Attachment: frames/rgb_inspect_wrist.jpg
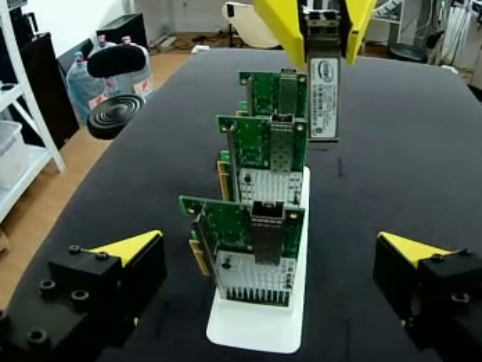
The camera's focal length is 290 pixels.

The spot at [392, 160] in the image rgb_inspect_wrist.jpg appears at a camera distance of 37cm.
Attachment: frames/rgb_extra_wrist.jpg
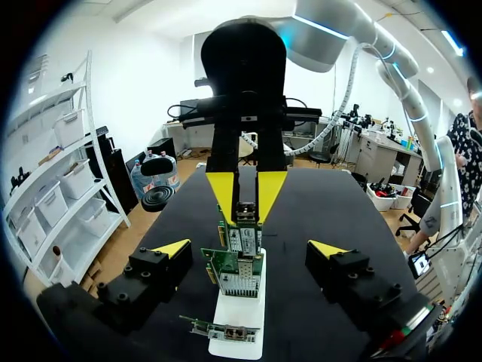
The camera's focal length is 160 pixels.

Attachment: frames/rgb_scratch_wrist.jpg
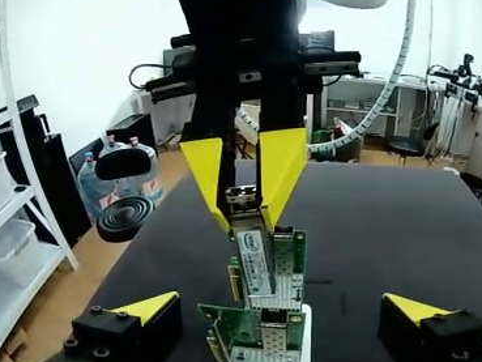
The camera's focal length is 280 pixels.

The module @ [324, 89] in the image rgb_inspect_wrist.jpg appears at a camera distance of 11cm.
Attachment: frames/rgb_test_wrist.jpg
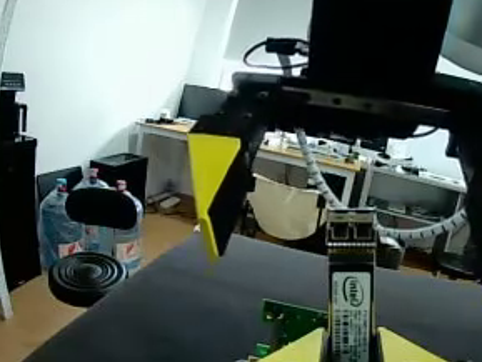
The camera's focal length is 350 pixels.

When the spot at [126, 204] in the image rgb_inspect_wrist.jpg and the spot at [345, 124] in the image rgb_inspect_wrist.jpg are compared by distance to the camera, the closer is the spot at [126, 204] in the image rgb_inspect_wrist.jpg.
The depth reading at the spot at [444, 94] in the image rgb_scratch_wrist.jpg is 189cm.
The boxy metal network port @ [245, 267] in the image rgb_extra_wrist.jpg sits 15cm from the camera.
